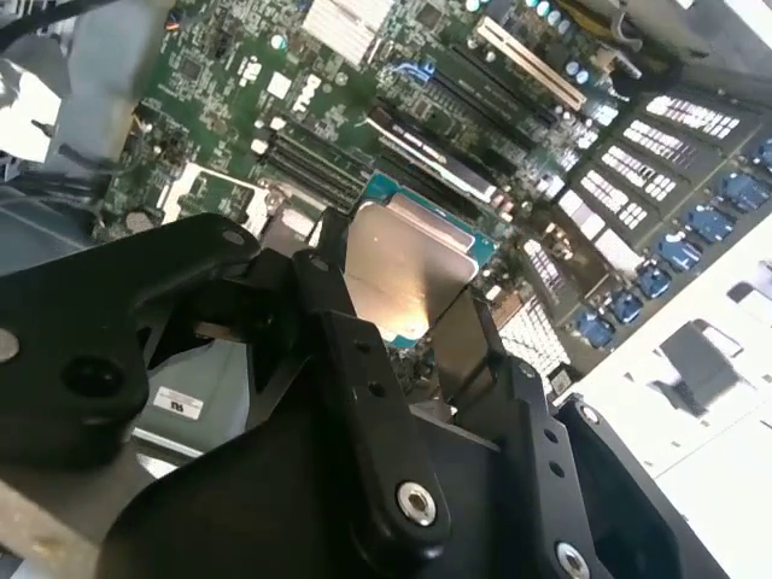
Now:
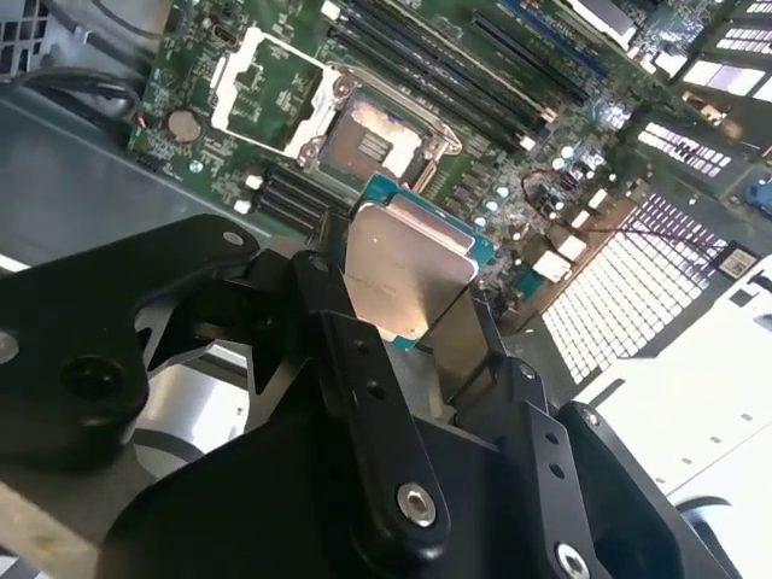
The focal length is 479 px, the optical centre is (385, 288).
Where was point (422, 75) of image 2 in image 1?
[341, 191]
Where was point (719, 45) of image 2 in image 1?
[583, 181]
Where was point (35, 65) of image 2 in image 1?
[13, 172]
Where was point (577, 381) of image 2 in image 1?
hidden
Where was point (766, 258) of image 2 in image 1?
[576, 384]
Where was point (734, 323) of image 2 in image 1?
[629, 387]
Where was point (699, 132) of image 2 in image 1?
[557, 258]
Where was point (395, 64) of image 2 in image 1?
[317, 182]
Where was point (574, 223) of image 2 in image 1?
hidden
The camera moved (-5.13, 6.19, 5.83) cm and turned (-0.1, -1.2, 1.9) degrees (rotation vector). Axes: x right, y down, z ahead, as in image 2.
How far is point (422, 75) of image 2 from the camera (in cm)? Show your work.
Same point in image 1: (341, 191)
Lens distortion: small
With the camera's turn undone = (341, 191) rotated by (0.1, 1.2, -1.9) degrees = (348, 192)
Disparity in y = 192 - 75 = 117 px
Pixels from centre = 192 - 288 = -96 px
Depth = (focal length · move down - pixels from centre · move ahead) / disparity = (479 · 6.19 - (-96) · 5.83) / 117 = (2965.01 - (-559.68)) / 117 = 3524.69 / 117 = 30.1 cm
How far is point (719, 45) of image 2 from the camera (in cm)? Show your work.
Same point in image 1: (583, 181)
Lens distortion: small
With the camera's turn undone = (583, 181) rotated by (0.1, 1.2, -1.9) degrees = (591, 172)
Disparity in x = 591 - 719 = -128 px
Pixels from centre = 591 - 385 = 206 px
Depth = (focal length · move right - pixels from centre · move ahead) / disparity = (479 · (-5.13) - 206 · 5.83) / (-128) = (-2457.27 - 1200.98) / (-128) = -3658.25 / (-128) = 28.6 cm
